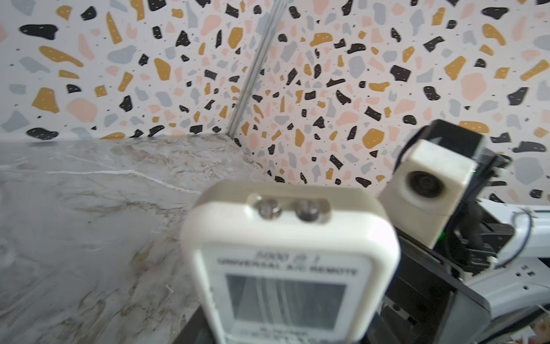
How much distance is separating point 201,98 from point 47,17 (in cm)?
38.5

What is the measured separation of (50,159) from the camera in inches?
18.22

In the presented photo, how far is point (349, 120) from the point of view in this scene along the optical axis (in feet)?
2.371

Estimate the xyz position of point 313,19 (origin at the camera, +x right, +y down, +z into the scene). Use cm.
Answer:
(12.7, -46.7, 72.5)

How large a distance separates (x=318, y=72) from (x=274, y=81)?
0.171 metres

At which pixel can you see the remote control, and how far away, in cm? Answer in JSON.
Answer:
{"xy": [287, 237], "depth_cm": 4.7}

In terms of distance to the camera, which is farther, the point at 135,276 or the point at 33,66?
the point at 33,66

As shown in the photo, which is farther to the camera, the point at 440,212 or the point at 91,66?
the point at 91,66

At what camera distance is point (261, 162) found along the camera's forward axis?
3.023 feet

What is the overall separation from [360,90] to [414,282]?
649 mm

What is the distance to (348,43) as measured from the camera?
2.258 ft

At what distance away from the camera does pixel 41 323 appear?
11.20 inches

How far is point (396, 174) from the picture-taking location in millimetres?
141

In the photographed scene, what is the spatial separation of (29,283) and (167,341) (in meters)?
0.197

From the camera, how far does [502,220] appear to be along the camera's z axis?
0.848 ft

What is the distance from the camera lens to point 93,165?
500 millimetres

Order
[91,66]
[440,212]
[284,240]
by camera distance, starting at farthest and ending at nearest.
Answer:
1. [91,66]
2. [440,212]
3. [284,240]

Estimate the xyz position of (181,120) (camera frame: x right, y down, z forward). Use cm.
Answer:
(-31.5, -16.0, 75.8)
